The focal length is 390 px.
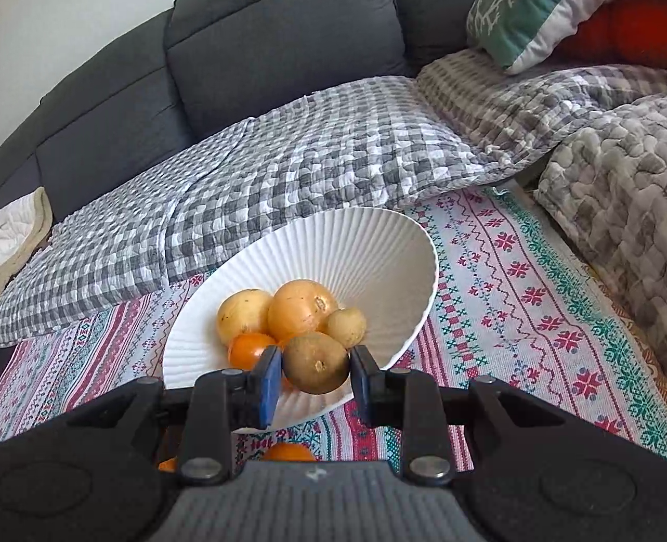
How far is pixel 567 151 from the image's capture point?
256 mm

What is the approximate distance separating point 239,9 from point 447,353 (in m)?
0.876

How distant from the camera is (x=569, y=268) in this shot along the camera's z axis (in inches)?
8.88

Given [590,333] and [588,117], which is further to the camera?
[588,117]

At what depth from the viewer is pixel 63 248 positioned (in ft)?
2.003

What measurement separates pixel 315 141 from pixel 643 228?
382mm

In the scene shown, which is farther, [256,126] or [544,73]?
[256,126]

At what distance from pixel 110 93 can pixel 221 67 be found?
0.380 meters

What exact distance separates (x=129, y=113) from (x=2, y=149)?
0.757 meters

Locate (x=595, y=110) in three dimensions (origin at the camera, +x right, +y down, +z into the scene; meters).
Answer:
(0.243, -0.145, 0.273)

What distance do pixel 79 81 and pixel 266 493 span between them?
4.260ft

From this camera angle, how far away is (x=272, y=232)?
35.7 cm

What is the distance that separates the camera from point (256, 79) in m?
0.778

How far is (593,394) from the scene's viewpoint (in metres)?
0.157

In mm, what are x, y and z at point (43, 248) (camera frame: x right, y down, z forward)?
(-793, -58, 845)

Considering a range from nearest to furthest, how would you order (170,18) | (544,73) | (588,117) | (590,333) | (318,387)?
(318,387)
(590,333)
(588,117)
(544,73)
(170,18)

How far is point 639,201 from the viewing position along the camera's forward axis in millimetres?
186

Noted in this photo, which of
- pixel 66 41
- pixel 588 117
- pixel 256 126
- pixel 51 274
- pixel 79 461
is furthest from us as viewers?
pixel 66 41

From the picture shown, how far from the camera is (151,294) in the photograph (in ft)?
1.428

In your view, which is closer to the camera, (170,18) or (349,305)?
(349,305)

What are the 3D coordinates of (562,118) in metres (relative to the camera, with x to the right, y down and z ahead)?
(0.201, -0.131, 0.275)

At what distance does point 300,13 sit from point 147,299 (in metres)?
0.664

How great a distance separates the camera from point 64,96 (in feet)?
3.014
